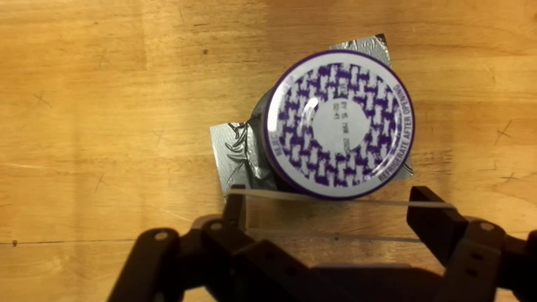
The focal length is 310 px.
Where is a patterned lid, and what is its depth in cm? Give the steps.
Position in the image: (338, 124)
Edge pixels: (264, 123), (414, 126)
Apparent span = √((414 - 264)² + (126 - 123)²) = 150 px
Physical span ≈ 6.4 cm
Distance = focal length · physical span / apparent span = 310 · 6.4 / 150 = 13.2 cm
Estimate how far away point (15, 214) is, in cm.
27.4
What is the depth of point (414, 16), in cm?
26.4
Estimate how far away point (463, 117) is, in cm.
26.5
